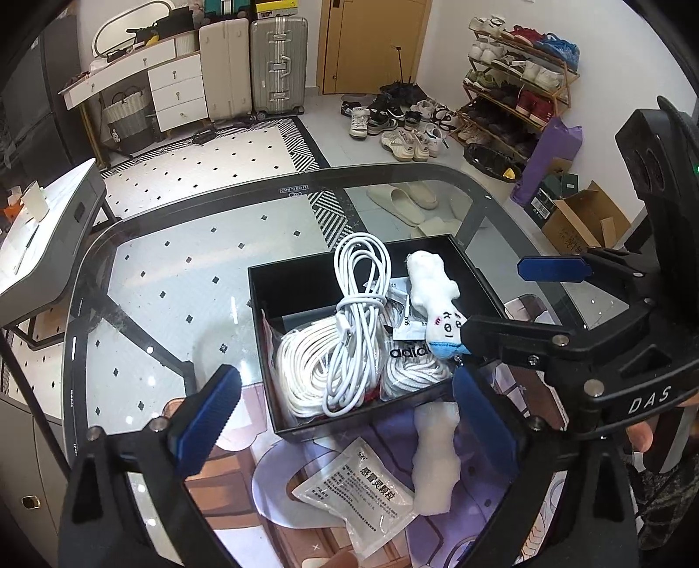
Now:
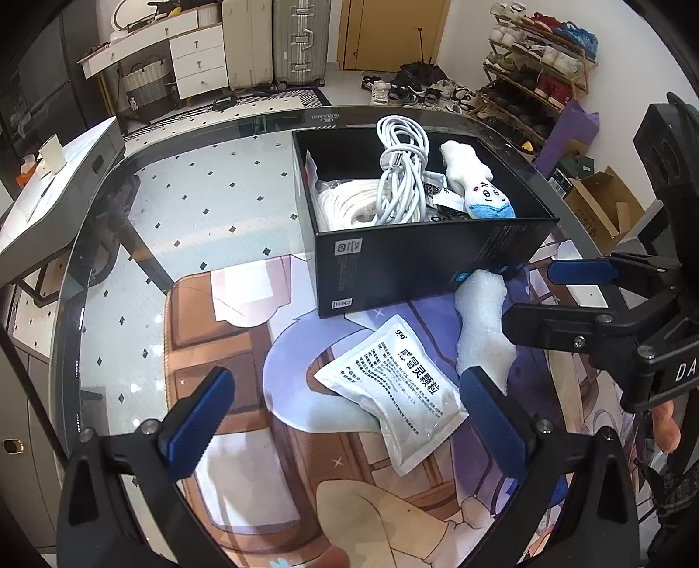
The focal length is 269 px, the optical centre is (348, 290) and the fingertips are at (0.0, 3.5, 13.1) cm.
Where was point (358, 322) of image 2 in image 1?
[325, 445]
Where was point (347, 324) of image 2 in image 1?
[316, 448]
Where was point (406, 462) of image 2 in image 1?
[368, 549]
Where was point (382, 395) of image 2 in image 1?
[346, 507]
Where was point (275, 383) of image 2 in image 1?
[262, 494]
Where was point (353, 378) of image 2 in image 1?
[322, 495]
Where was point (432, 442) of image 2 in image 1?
[389, 534]
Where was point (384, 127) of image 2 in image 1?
[342, 258]
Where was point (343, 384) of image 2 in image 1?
[314, 500]
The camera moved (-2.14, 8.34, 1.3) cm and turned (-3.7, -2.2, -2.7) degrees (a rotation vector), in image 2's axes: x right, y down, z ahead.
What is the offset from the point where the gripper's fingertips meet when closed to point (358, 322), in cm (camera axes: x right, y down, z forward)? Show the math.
Match in image 1: (325, 445)
Lens distortion: too large to triangulate
Depth by eye ≈ 17.0 cm
Right of the camera = (x - centre x) · depth / focal length = (358 - 348) · 17.0 / 269 = 0.6 cm
Down from the camera = (y - centre y) · depth / focal length = (322 - 290) · 17.0 / 269 = 2.0 cm
From the fingertips = (right, down, depth) - fingertips = (0.6, 2.0, 17.0) - (0.0, 3.5, 13.1) = (0.6, -1.5, 3.9) cm
Between the fingers? no
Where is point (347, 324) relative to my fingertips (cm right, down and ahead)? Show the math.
Match in image 1: (316, 448)
Lens distortion: too large to triangulate
Depth by eye ≈ 16.9 cm
Right of the camera = (x - centre x) · depth / focal length = (347 - 348) · 16.9 / 269 = -0.1 cm
Down from the camera = (y - centre y) · depth / focal length = (324 - 290) · 16.9 / 269 = 2.1 cm
From the fingertips = (right, down, depth) - fingertips = (-0.1, 2.1, 16.9) - (0.0, 3.5, 13.1) = (-0.1, -1.4, 3.8) cm
Between the fingers? no
